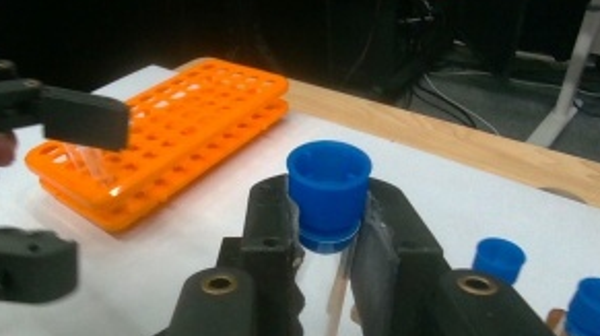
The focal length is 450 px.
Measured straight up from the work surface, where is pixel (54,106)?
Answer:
0.161 m.
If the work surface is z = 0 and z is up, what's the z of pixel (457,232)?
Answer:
0.000 m.
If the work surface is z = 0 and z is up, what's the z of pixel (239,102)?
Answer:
0.044 m.
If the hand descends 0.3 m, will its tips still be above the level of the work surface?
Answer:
No.
